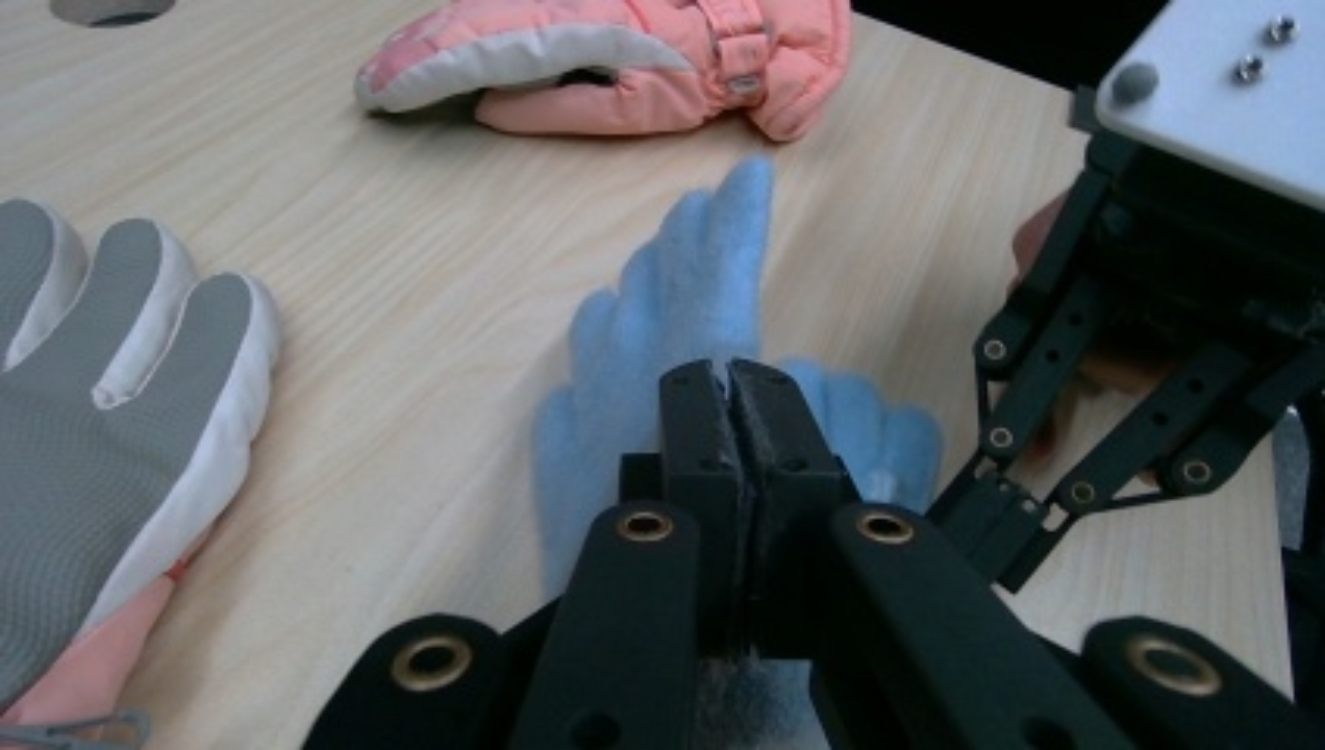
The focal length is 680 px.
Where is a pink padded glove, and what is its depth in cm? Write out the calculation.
Location: (592, 67)
Opposite edges: (360, 70), (842, 70)
Apparent size = 842 - 360 = 482 px
Actual size ~ 19.4 cm
Depth = focal length * actual size / apparent size = 680 * 19.4 / 482 = 27.4 cm
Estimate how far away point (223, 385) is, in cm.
17.5
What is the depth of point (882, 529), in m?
0.07
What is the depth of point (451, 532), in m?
0.18
